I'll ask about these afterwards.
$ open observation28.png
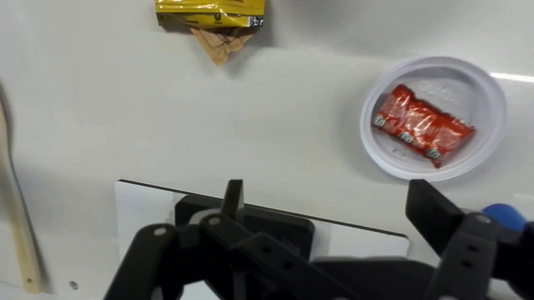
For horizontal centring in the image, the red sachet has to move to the left.
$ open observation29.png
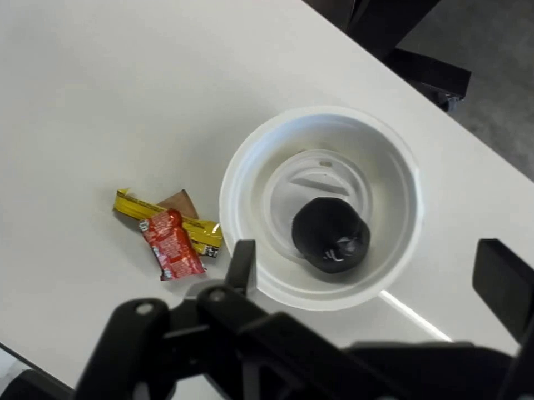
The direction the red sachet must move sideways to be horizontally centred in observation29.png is right.
